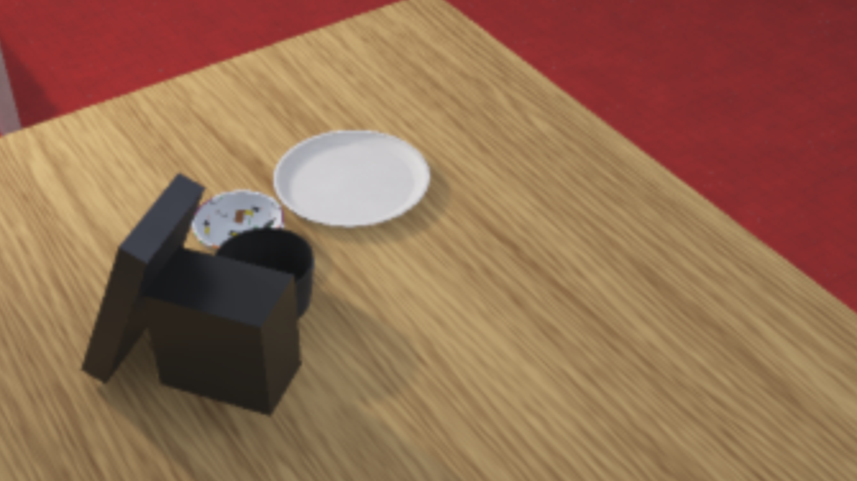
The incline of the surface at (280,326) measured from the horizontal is 89 deg.
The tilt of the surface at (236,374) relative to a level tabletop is 90 deg.
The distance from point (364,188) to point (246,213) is 4.7 inches.
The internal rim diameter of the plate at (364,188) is 5.7 inches.
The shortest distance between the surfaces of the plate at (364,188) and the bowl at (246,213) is 0.6 inches.
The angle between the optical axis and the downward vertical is 50 deg.
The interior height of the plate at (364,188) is 0.3 inches.
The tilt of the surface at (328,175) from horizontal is 0 deg.
